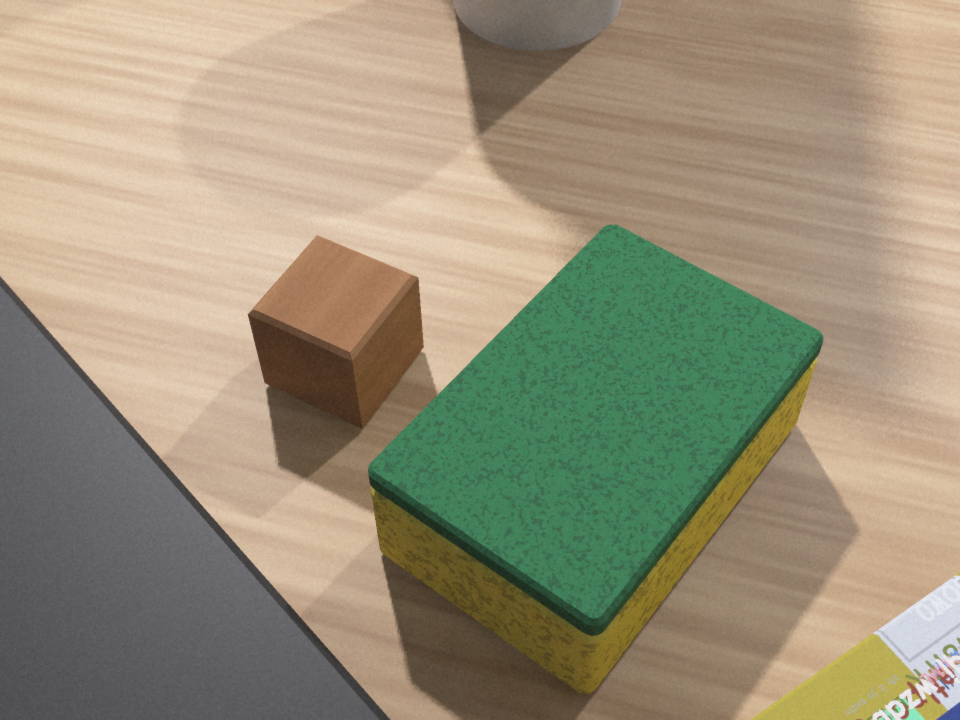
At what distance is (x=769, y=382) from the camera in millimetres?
256

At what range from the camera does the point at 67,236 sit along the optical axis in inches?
12.98

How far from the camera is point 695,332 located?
26.4cm

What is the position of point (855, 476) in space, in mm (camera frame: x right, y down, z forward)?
(85, 26, 280)

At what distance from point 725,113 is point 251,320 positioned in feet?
0.52

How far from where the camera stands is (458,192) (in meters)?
0.34

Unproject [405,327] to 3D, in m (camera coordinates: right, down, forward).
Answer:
(-0.017, -0.008, 0.288)

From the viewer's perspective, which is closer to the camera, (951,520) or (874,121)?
(951,520)

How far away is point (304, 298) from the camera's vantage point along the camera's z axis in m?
0.28

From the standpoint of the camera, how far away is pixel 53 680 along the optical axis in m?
0.24

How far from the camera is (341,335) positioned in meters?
0.27

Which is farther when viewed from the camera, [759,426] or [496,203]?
[496,203]

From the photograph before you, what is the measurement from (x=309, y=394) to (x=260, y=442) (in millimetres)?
16

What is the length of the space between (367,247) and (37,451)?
3.91 inches

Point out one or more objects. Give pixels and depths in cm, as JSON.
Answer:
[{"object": "sponge", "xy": [592, 451], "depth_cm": 24.6}]

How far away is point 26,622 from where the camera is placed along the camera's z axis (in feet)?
0.81

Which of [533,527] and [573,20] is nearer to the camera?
[533,527]

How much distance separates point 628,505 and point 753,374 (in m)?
0.04
